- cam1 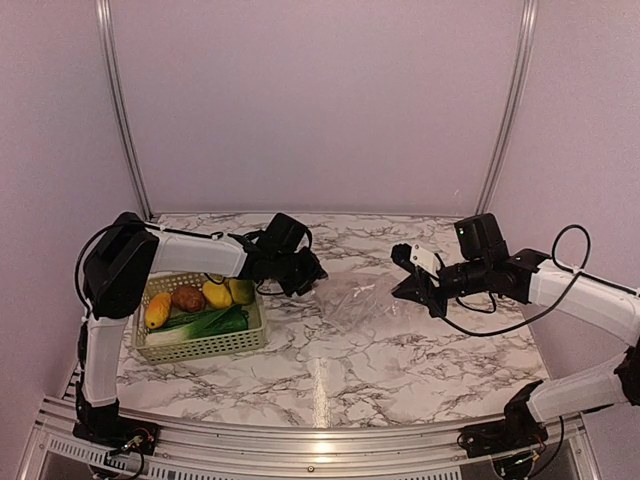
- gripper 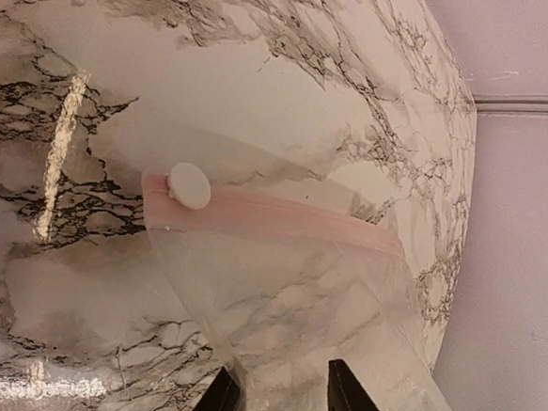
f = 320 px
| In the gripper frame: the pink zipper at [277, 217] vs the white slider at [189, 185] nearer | the white slider |
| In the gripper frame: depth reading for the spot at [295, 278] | 18.4 cm |
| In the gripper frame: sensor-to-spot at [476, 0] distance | 30.3 cm |
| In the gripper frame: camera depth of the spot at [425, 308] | 38.2 cm |
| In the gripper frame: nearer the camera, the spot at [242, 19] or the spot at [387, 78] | the spot at [242, 19] |
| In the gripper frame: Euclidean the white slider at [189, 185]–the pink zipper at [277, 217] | 5.6 cm |
